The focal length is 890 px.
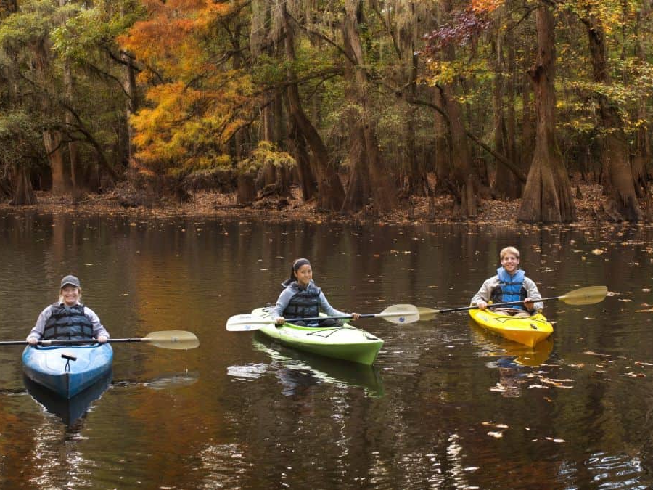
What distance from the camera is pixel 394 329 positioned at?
1236 centimetres

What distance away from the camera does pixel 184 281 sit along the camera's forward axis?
16.7m

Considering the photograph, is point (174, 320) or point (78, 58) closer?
point (174, 320)

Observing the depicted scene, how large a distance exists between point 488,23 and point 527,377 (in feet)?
61.1

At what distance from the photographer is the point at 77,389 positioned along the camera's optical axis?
28.2 ft

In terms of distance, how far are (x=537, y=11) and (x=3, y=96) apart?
1026 inches

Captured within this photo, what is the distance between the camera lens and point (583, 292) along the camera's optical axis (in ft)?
41.1

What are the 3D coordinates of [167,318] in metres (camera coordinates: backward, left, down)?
(-12.72, 2.29, 1.06)

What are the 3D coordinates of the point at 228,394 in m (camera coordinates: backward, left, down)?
(-8.69, 0.96, 1.47)

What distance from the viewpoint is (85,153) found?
4868 cm

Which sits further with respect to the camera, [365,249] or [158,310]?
[365,249]

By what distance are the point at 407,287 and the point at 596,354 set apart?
563cm

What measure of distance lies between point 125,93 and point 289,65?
1258 centimetres

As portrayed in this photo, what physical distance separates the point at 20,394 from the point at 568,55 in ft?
93.8

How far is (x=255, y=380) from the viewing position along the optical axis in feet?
30.5

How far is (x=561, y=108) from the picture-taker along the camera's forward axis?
32.8m

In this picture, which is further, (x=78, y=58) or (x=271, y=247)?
(x=78, y=58)

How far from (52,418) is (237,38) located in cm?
3079

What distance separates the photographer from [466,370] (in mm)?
9730

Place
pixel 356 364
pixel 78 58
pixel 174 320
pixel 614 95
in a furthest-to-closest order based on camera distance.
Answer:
pixel 78 58, pixel 614 95, pixel 174 320, pixel 356 364

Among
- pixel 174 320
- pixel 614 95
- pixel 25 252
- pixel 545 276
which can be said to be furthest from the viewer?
pixel 614 95

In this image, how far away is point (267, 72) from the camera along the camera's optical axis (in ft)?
112

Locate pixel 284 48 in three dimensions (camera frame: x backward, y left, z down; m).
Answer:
(-35.27, 1.66, -7.81)
